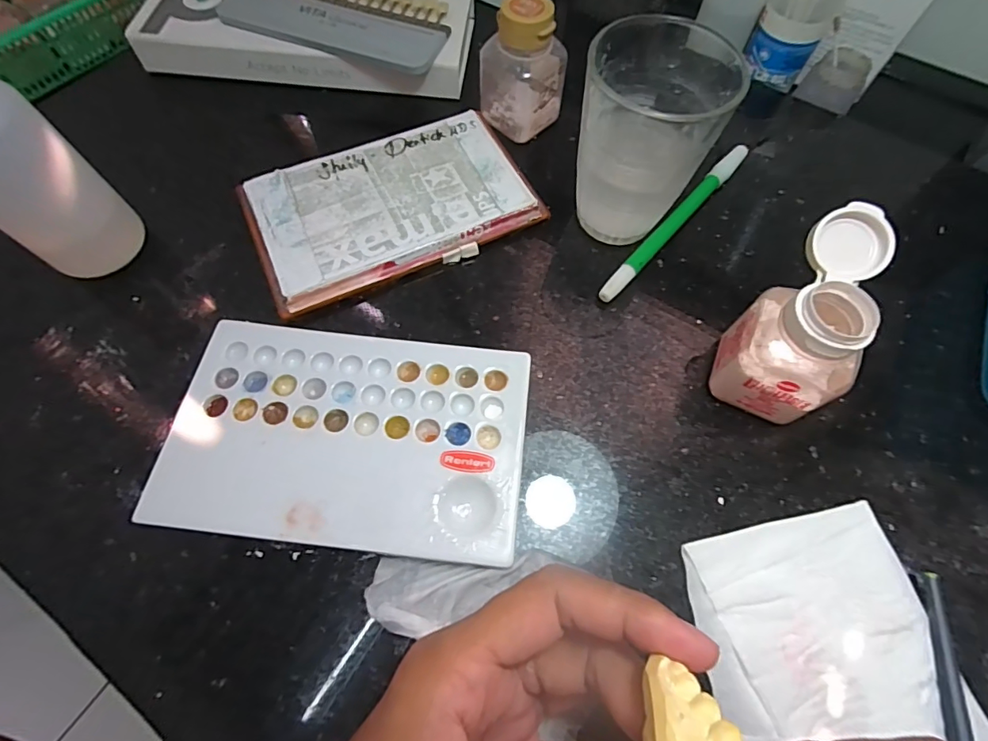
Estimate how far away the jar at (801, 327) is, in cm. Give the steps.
Opposite edges: (883, 209), (721, 402)
Physical size across the view: about 10.9 cm
Size in pixels = sqrt((883 - 721)^2 + (402 - 209)^2) = 252 px
Focal length: about 480 px
Distance from the camera = focal length * physical size / size in pixels = 480 * 10.9 / 252 = 20.8 cm
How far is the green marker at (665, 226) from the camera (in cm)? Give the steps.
Opposite edges: (746, 146), (599, 300)
Physical size across the view: about 12.2 cm
Size in pixels = sqrt((746 - 599)^2 + (300 - 146)^2) = 213 px
Distance from the camera = focal length * physical size / size in pixels = 480 * 12.2 / 213 = 27.5 cm
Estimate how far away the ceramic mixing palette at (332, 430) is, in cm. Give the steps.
Opposite edges: (171, 424), (521, 465)
Physical size across the view: about 15.7 cm
Size in pixels = sqrt((521 - 171)^2 + (465 - 424)^2) = 352 px
Distance from the camera = focal length * physical size / size in pixels = 480 * 15.7 / 352 = 21.4 cm
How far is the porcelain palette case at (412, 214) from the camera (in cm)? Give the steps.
Opposite edges: (259, 254), (517, 166)
Physical size across the view: about 15.3 cm
Size in pixels = sqrt((517 - 259)^2 + (254 - 166)^2) = 273 px
Distance from the camera = focal length * physical size / size in pixels = 480 * 15.3 / 273 = 26.9 cm
